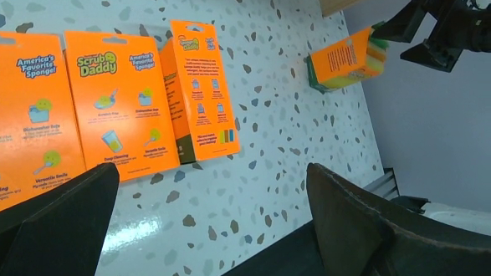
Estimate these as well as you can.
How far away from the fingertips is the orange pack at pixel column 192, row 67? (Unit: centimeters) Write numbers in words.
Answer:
twenty-four centimetres
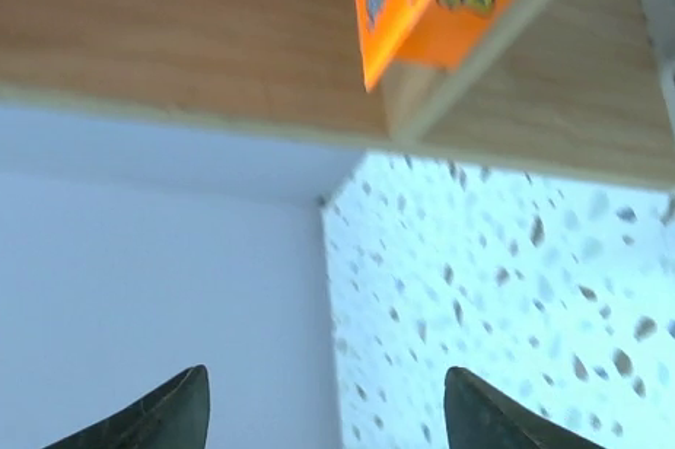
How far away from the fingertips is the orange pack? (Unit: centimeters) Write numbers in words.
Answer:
twelve centimetres
